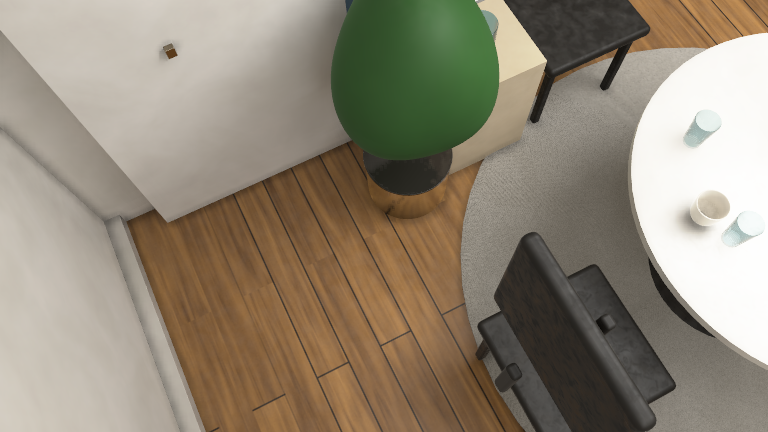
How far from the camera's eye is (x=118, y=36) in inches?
74.21

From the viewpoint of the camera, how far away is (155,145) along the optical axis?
7.857ft

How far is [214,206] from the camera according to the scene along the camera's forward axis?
2933 mm

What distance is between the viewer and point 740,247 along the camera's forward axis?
2.016 metres

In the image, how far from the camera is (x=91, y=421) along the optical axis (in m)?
1.736

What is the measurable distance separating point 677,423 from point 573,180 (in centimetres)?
106.1

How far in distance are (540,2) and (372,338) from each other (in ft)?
5.043

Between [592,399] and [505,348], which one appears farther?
[505,348]

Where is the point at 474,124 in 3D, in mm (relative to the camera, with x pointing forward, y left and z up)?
(2079, -283, 287)

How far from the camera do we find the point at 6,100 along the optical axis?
2.014 meters

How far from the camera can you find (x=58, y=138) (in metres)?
2.263

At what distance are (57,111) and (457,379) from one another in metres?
1.736

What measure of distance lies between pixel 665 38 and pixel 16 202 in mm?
2876

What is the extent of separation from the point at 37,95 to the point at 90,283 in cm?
64.2

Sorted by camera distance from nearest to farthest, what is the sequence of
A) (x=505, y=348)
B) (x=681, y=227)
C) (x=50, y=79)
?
1. (x=50, y=79)
2. (x=681, y=227)
3. (x=505, y=348)

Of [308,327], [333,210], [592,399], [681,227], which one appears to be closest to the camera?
[592,399]

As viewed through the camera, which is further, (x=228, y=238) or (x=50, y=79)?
(x=228, y=238)

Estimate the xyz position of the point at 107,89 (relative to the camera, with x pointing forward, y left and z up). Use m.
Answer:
(2.043, 0.851, 0.389)

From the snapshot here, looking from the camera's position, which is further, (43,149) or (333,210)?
(333,210)

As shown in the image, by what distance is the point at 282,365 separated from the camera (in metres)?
2.660

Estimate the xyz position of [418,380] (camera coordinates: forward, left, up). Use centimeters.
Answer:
(262.6, -13.6, -65.1)

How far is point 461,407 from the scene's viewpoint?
258.3cm

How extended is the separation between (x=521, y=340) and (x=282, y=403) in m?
1.197
